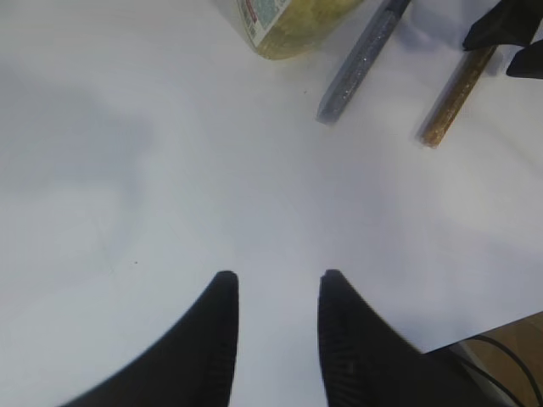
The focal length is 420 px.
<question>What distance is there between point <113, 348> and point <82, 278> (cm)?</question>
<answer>5.3 centimetres</answer>
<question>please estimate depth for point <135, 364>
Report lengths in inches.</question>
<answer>2.9 inches</answer>
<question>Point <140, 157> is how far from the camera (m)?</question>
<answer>0.292 metres</answer>
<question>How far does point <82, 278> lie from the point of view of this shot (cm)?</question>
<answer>28.7 centimetres</answer>
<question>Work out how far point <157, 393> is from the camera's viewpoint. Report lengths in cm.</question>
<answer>6.3 centimetres</answer>
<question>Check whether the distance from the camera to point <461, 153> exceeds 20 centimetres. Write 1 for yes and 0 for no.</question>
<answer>1</answer>
